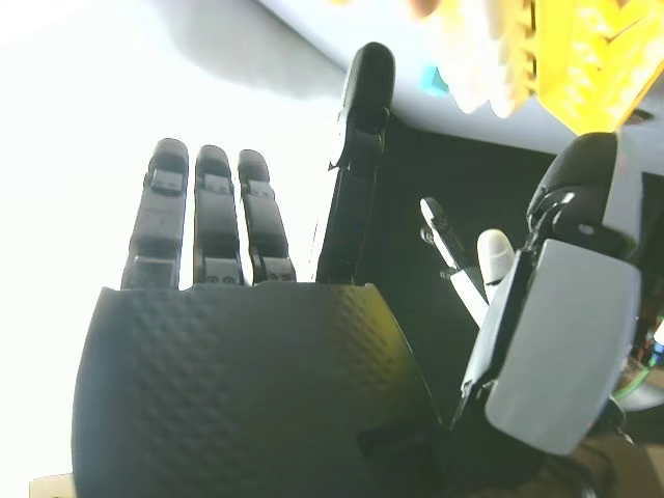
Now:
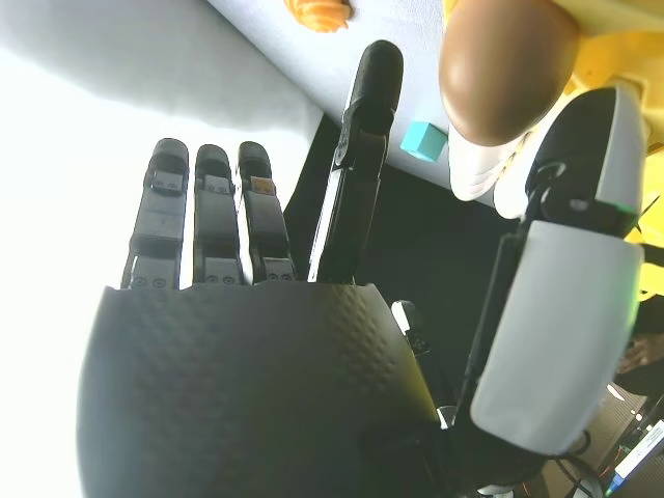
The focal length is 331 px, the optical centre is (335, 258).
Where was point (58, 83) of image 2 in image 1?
[195, 68]
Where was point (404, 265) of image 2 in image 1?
[443, 211]
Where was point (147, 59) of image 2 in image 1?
[241, 52]
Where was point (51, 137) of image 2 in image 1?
[191, 101]
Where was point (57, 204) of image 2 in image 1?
[193, 146]
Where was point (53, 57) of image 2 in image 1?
[193, 52]
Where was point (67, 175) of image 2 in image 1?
[199, 127]
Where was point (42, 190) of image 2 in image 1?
[186, 136]
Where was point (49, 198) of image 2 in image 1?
[189, 141]
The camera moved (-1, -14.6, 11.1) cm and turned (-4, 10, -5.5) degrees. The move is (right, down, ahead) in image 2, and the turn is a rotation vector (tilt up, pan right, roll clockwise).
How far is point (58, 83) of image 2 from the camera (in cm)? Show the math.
Match in image 1: (195, 68)
Lens distortion: too large to triangulate
Depth ~ 21.9 cm
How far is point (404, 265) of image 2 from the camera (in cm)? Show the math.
Match in image 1: (443, 211)
Lens distortion: small
With the camera's turn undone = (443, 211) rotated by (4, -10, 5.5) degrees = (388, 197)
Disparity in y = 197 - 265 = -68 px
Pixels from centre = 197 - 258 = -61 px
Depth = (focal length * move down - pixels from centre * move ahead) / disparity = (331 * (-14.6) - (-61) * 11.1) / (-68) = (-4832.6 - (-677.1)) / (-68) = -4155.5 / (-68) = 61.1 cm
